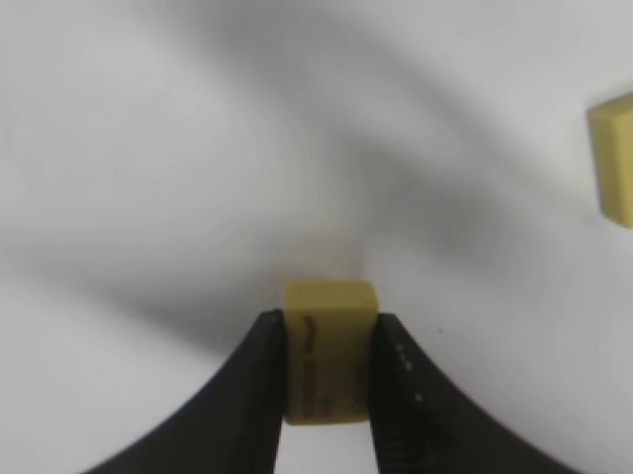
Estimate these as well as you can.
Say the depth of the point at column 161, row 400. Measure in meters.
0.148

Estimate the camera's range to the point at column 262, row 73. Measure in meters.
0.119

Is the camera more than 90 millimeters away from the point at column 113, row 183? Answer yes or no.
yes

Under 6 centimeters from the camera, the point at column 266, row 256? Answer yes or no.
no

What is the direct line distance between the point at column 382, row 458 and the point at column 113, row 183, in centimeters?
9.1

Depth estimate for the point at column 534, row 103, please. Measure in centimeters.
13.0

